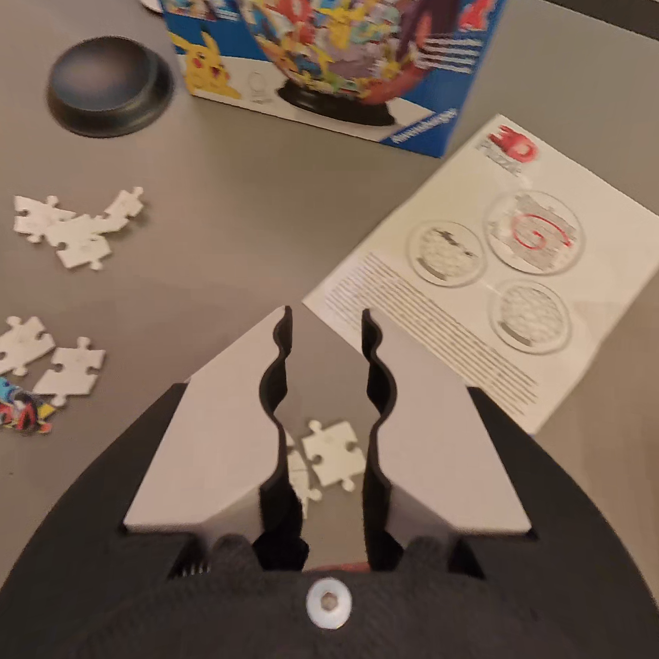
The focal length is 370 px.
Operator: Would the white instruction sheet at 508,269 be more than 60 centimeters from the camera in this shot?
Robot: No.
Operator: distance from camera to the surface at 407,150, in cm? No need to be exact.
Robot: 27
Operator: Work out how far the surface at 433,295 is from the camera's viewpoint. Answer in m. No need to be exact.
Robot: 0.23
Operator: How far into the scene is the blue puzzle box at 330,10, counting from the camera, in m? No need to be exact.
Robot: 0.21
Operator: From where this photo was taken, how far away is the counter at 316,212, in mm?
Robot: 253
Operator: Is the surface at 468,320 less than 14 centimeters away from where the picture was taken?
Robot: No.
